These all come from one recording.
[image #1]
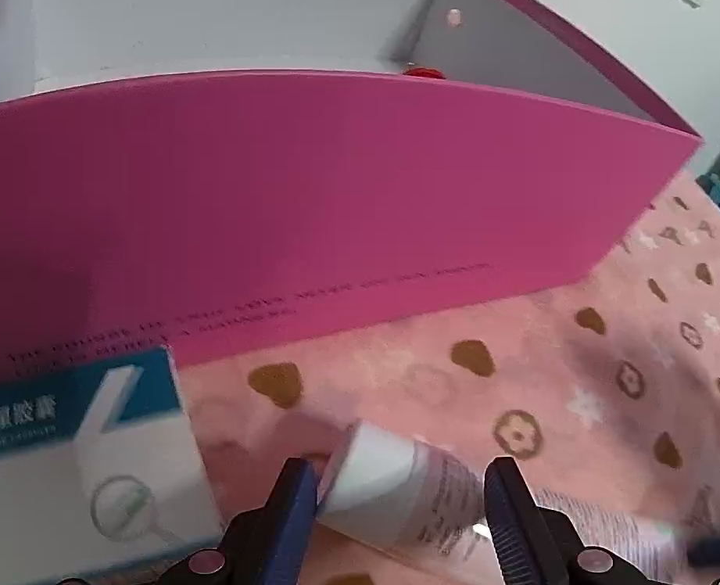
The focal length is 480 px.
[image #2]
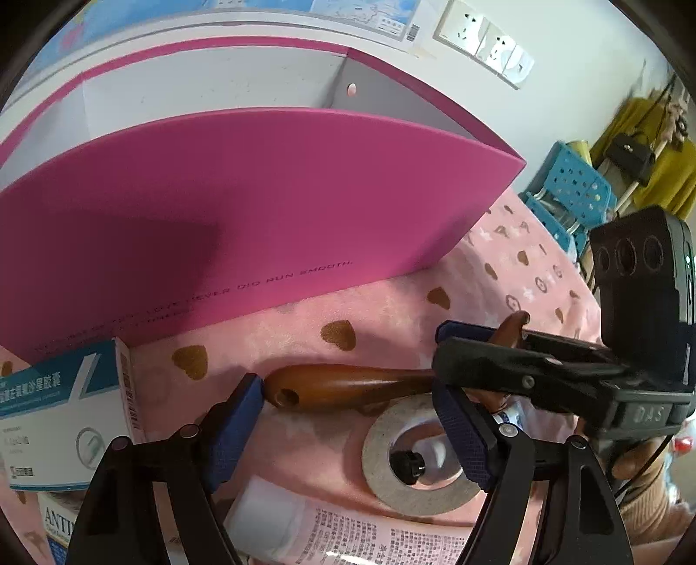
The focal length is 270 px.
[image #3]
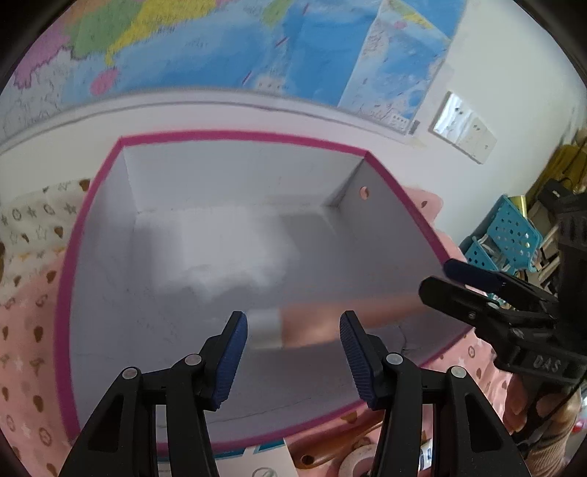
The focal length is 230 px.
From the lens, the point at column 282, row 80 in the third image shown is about 187 millimeters away.
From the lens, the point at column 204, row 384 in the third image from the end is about 157 millimeters away.
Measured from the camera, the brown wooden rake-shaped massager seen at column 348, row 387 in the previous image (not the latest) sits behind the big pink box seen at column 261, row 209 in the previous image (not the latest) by 32 millimeters.
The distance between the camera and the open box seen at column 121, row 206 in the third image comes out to 168 millimeters.
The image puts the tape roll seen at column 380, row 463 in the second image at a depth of 104 millimeters.
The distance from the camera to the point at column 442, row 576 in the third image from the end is 123 millimeters.
